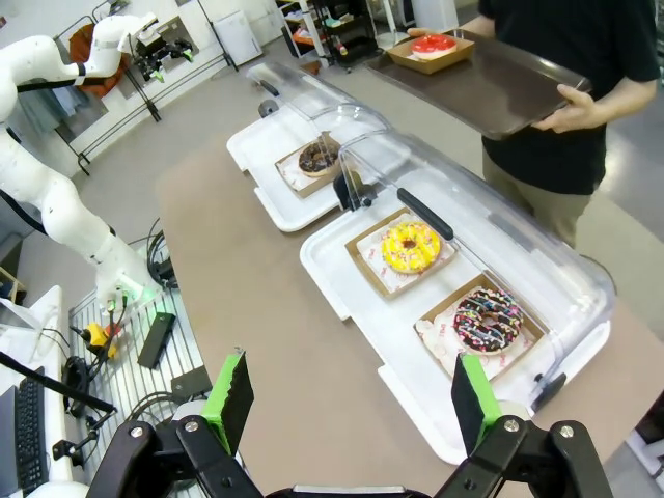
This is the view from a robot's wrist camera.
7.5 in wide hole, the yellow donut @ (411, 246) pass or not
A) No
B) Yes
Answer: B)
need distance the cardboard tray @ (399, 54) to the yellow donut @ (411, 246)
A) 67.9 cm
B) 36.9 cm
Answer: B)
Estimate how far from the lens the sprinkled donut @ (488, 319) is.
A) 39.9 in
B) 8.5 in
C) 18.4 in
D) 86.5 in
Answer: C)
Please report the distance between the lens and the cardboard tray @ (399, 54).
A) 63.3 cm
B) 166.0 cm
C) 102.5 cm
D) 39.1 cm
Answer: A)
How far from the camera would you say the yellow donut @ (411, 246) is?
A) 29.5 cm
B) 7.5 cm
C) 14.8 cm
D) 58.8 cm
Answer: D)
